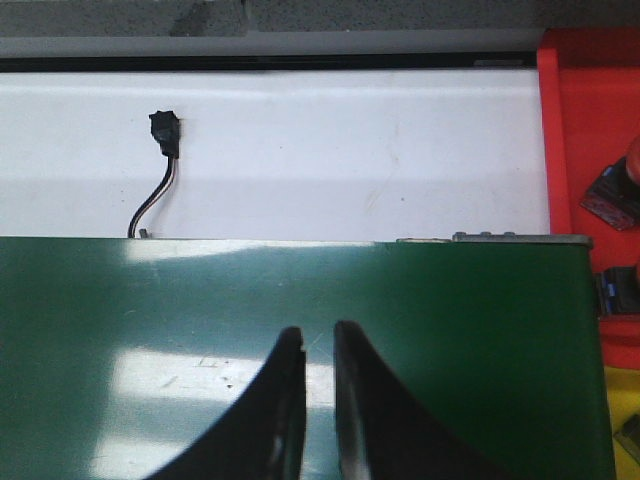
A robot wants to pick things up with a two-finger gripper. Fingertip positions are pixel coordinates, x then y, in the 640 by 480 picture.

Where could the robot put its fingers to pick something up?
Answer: [[154, 173], [186, 176]]

